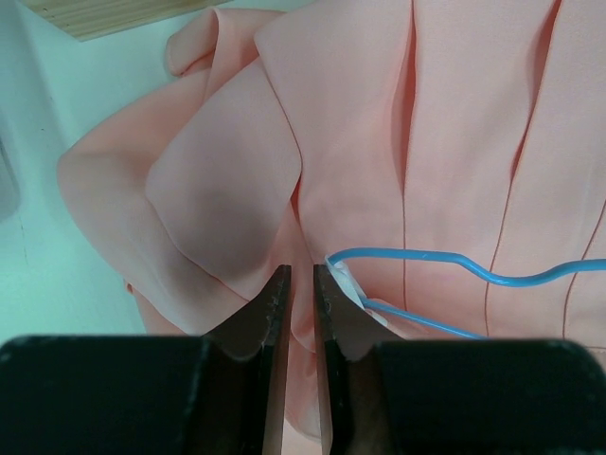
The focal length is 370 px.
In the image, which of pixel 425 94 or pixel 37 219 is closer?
pixel 425 94

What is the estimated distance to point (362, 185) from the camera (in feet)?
0.484

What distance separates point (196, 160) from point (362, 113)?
61 mm

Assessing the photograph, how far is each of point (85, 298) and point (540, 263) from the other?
23.0cm

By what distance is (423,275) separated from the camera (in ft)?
0.571

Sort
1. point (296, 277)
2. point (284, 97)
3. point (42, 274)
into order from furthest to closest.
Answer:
1. point (42, 274)
2. point (296, 277)
3. point (284, 97)

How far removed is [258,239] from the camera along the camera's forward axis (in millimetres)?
138

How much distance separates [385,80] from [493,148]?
5.6cm

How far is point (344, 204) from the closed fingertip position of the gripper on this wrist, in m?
0.031

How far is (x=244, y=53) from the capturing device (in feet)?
0.450

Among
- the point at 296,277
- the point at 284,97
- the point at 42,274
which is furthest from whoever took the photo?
the point at 42,274

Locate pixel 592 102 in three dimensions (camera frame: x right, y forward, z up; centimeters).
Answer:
(11.3, 14.5, 4.7)

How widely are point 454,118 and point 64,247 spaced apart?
0.197 meters

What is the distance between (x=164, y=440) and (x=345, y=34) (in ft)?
0.404

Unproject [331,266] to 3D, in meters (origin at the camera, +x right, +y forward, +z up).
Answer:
(0.011, 0.157, -0.018)

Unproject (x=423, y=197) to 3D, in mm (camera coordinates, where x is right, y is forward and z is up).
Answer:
(49, 154, 11)

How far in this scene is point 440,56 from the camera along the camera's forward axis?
0.426ft

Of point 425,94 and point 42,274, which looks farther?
point 42,274

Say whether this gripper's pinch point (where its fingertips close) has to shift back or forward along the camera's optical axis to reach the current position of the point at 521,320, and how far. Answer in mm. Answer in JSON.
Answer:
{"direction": "forward", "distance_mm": 39}

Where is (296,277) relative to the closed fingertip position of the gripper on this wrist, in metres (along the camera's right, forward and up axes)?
(-0.002, 0.005, -0.005)

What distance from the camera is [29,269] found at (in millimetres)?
193

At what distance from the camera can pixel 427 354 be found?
0.034 meters

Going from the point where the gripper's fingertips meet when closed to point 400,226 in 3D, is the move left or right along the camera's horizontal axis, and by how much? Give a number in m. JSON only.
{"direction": "right", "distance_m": 0.042}

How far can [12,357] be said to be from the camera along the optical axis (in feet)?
0.110

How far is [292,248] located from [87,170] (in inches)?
3.32

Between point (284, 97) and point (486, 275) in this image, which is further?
point (486, 275)

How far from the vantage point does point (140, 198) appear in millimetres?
128
